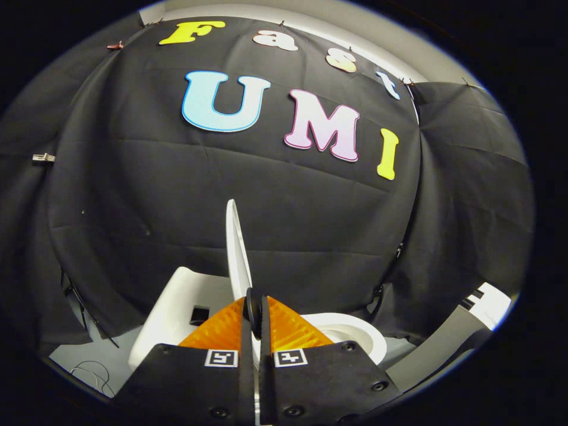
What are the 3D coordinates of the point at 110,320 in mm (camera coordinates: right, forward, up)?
(-845, 517, -624)

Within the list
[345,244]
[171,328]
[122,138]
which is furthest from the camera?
[345,244]

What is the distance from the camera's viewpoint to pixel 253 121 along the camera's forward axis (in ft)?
2.11

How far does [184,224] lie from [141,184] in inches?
8.98

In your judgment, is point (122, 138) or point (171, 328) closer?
point (171, 328)

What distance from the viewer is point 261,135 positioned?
2.187ft

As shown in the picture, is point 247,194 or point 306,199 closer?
point 247,194

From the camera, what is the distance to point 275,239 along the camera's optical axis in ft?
2.47

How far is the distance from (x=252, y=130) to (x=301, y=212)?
1.351 ft

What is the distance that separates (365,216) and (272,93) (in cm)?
77.1

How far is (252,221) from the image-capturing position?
0.70 meters

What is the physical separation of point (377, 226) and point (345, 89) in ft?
2.77

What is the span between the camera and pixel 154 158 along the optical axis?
1.732 ft

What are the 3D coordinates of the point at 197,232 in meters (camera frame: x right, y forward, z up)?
(-0.303, 0.630, -0.079)

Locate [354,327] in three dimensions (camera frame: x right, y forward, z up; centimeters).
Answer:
(26.0, 52.7, -44.2)

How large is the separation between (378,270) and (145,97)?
154.1 centimetres

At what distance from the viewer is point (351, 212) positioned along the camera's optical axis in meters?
0.88

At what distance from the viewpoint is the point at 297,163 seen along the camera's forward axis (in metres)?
0.74

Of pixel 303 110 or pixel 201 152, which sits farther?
pixel 303 110

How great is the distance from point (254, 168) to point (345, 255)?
2.092 feet

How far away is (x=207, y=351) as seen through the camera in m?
0.06

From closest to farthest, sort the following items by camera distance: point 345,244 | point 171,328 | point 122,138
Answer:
point 171,328 → point 122,138 → point 345,244

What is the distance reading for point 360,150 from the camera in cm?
84.2
